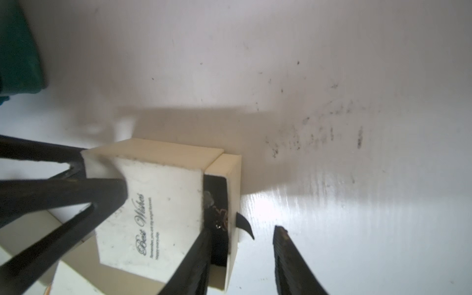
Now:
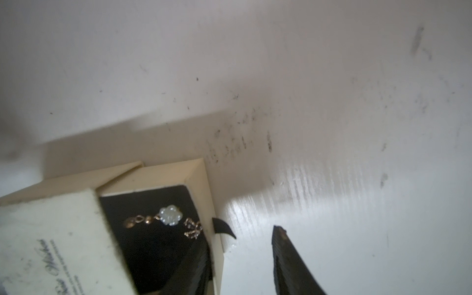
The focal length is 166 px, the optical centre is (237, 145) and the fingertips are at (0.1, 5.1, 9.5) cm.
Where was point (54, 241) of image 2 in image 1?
[152, 199]
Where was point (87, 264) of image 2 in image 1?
[172, 227]
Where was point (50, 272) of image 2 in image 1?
[137, 222]
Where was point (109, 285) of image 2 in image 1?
[183, 251]
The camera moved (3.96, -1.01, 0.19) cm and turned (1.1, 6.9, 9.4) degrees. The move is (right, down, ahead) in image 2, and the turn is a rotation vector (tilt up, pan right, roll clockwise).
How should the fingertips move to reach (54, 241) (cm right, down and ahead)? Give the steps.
In image 1: (152, 199)
Lens distortion: small
Without the rotation = (152, 199) rotated by (-1.1, -6.9, -9.4) degrees = (136, 222)
Disparity in x = 136 - 54 = 82 px
Pixels from centre = 136 - 237 = -101 px
Depth = (focal length * move right - pixels from centre * move ahead) / disparity = (166 * 3.96 - (-101) * 0.19) / 82 = (657.36 - (-19.19)) / 82 = 676.55 / 82 = 8.3 cm
Right of the camera: about -9.2 cm
Down from the camera: about 4.4 cm
From the fingertips = (right, down, depth) - fingertips = (-9.2, 4.4, 8.3) - (0.1, 5.1, 9.5) = (-9.3, -0.7, -1.2) cm
Between the fingers? no
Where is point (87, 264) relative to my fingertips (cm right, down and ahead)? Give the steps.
In image 1: (172, 227)
Lens distortion: small
Without the rotation = (172, 227) rotated by (-1.1, -6.9, -9.4) degrees = (163, 247)
Disparity in x = 163 - 87 = 76 px
Pixels from centre = 163 - 237 = -74 px
Depth = (focal length * move right - pixels from centre * move ahead) / disparity = (166 * 3.96 - (-74) * 0.19) / 76 = (657.36 - (-14.06)) / 76 = 671.42 / 76 = 8.8 cm
Right of the camera: about -8.0 cm
Down from the camera: about 5.9 cm
From the fingertips = (right, down, depth) - fingertips = (-8.0, 5.9, 8.8) - (0.1, 5.1, 9.5) = (-8.1, 0.8, -0.7) cm
Between the fingers? no
